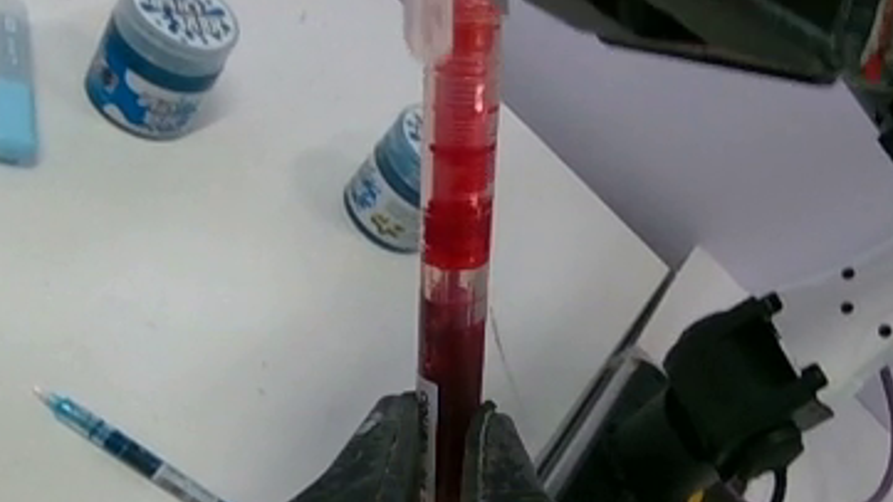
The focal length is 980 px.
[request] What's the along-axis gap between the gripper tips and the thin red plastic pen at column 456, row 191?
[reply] Estimated 0.9 cm.
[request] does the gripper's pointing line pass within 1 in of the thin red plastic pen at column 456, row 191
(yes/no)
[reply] no
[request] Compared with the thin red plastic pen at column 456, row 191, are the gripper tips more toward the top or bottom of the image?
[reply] The gripper tips are closer to the bottom edge than the thin red plastic pen at column 456, row 191.
